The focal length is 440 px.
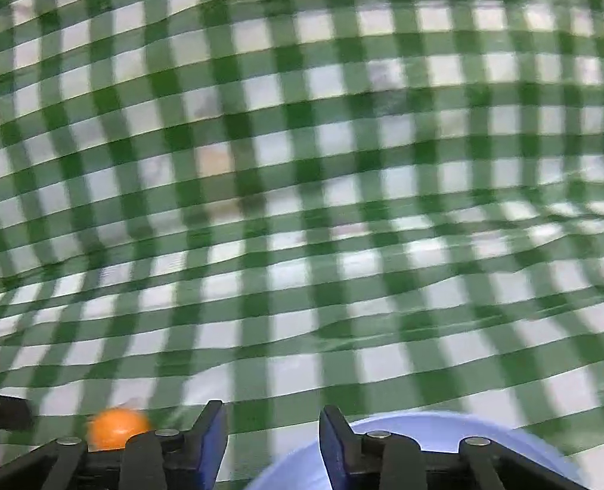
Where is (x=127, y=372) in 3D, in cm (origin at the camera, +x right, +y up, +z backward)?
(-13.4, -9.6, -31.4)

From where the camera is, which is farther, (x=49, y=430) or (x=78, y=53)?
(x=78, y=53)

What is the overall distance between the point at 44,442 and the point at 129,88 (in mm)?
330

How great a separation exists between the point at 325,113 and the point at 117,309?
0.28 metres

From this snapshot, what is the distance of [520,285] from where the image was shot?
33.9 centimetres

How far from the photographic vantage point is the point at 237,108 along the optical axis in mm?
424

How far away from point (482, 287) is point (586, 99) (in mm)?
281

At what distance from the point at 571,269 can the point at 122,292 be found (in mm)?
421

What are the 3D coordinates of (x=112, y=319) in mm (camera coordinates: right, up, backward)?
(-174, -65, -380)

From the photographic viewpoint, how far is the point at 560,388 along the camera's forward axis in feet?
0.81

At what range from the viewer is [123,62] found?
391mm

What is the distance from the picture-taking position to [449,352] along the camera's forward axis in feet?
0.96

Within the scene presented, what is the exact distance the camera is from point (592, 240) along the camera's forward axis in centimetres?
35.9

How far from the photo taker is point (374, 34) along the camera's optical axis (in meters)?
0.41

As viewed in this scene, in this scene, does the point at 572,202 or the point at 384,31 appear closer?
the point at 384,31

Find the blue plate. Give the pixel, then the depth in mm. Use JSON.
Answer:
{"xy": [296, 482], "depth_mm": 211}

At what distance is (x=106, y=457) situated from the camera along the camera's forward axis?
81 millimetres

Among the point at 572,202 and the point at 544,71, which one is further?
the point at 572,202
